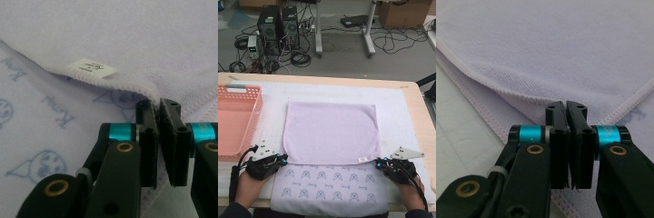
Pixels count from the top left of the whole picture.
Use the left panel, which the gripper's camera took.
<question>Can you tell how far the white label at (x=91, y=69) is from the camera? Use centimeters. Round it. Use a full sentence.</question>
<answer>The z-distance from the camera to the white label at (x=91, y=69) is 12 cm.</answer>
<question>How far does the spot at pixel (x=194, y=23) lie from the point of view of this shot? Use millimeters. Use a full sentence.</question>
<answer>The z-distance from the camera to the spot at pixel (x=194, y=23) is 154 mm.</answer>
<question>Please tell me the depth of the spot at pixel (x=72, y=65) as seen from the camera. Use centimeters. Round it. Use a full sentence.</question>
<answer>The spot at pixel (x=72, y=65) has a depth from the camera of 13 cm.</answer>
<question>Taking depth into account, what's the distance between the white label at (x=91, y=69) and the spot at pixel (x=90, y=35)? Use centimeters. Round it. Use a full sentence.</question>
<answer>The Euclidean distance from the white label at (x=91, y=69) to the spot at pixel (x=90, y=35) measures 6 cm.</answer>
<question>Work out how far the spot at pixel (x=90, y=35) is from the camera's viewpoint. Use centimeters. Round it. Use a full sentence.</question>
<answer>In this image, the depth of the spot at pixel (x=90, y=35) is roughly 16 cm.</answer>
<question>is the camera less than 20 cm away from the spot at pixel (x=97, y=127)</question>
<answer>yes</answer>
